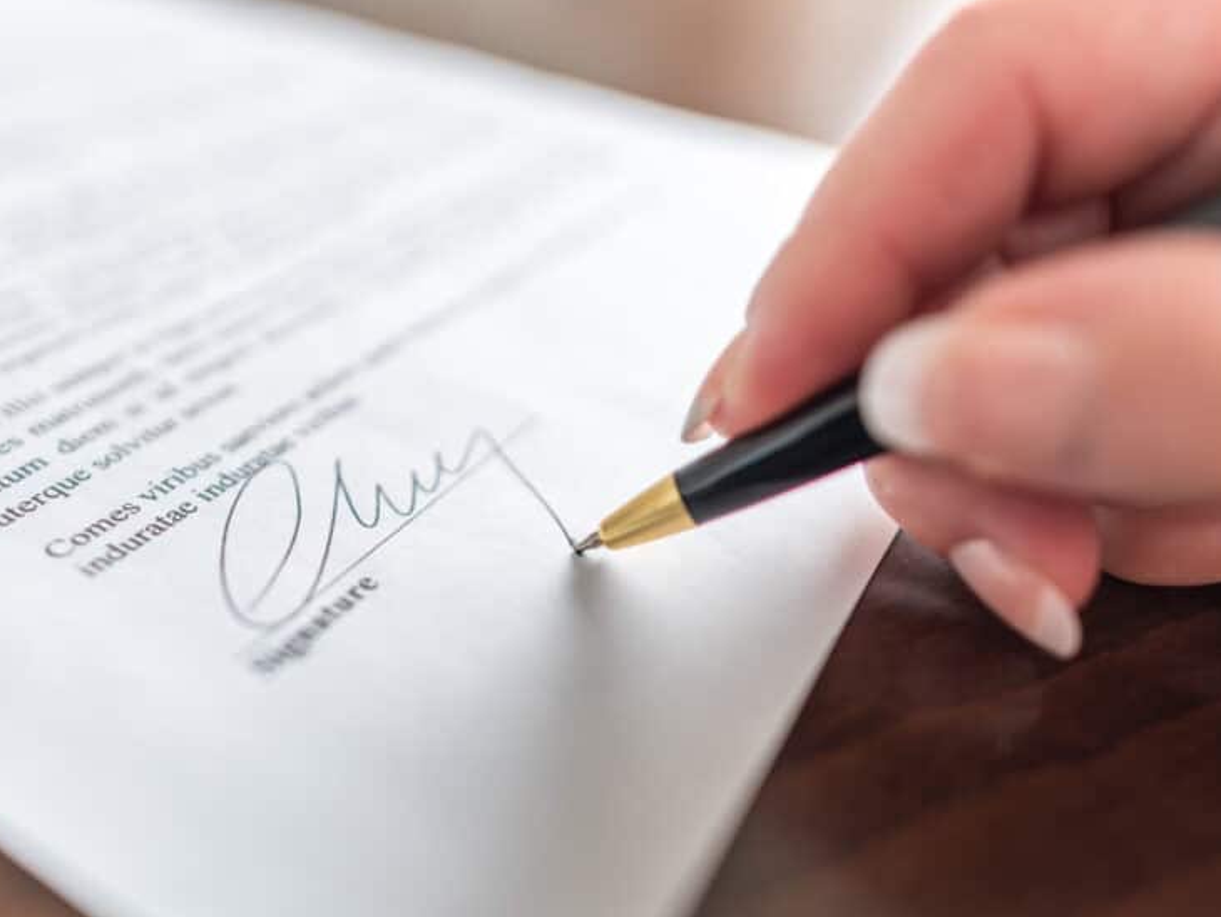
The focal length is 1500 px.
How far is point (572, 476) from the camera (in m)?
0.209
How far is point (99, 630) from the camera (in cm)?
17.4
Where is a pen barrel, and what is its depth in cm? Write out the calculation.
Position in the image: (780, 457)
Opposite edges: (681, 501), (860, 419)
Size in pixels = √((860 - 681)² + (501 - 419)²) = 197 px
True size ≈ 2.4 cm
Distance = focal length · true size / size in pixels = 1500 · 2.4 / 197 = 18.3 cm
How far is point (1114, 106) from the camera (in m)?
0.195
